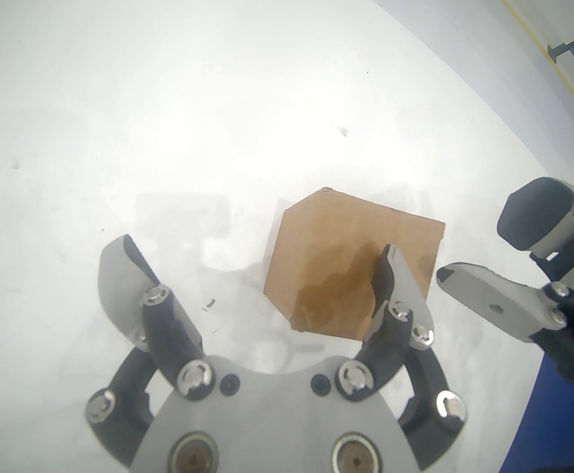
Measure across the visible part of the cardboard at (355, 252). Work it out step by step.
True span: about 7.9 cm
Edges: (333, 335), (369, 202)
Span in the image = sqrt((369 - 333)^2 + (335 - 202)^2) = 138 px
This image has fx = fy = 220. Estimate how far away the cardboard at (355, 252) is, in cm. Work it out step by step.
Distance = focal length * true span / span in the image = 220 * 7.9 / 138 = 12.6 cm
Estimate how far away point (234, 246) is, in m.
0.18
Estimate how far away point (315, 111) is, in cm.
20.8
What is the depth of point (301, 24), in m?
0.21
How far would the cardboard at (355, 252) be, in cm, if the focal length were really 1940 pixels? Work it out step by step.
Distance = focal length * true span / span in the image = 1940 * 7.9 / 138 = 111.1 cm
